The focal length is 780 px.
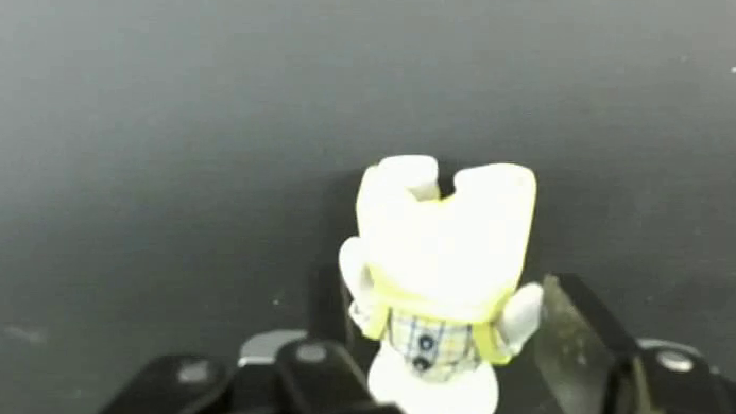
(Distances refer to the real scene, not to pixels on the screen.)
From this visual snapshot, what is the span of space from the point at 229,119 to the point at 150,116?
0.020 metres

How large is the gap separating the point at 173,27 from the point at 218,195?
43 millimetres

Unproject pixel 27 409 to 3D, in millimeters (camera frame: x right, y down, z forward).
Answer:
(-96, 57, 210)

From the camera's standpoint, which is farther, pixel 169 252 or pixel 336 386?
pixel 169 252

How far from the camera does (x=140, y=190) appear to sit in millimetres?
196

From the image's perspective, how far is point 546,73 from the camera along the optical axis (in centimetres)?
20.0

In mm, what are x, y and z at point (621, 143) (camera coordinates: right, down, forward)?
(65, -16, 208)

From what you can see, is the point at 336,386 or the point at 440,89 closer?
the point at 336,386

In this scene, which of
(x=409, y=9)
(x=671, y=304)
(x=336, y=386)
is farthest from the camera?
(x=671, y=304)

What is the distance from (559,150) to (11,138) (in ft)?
0.456

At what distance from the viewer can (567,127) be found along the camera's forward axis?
205mm

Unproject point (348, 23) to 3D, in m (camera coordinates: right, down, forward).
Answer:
(-0.005, -0.044, 0.191)

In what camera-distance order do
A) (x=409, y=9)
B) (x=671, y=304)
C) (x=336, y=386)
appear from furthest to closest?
(x=671, y=304)
(x=409, y=9)
(x=336, y=386)

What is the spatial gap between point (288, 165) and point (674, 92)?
0.327ft

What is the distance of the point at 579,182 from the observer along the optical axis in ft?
0.688

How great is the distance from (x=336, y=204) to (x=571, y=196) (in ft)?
0.204

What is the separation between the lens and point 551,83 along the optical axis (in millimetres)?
201

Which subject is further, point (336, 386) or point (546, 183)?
point (546, 183)

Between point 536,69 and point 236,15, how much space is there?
76 mm

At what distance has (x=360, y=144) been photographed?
200 millimetres

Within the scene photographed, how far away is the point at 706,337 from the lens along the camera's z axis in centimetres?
22.8

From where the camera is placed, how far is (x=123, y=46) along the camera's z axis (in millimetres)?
186

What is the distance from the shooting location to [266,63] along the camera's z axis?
0.191m
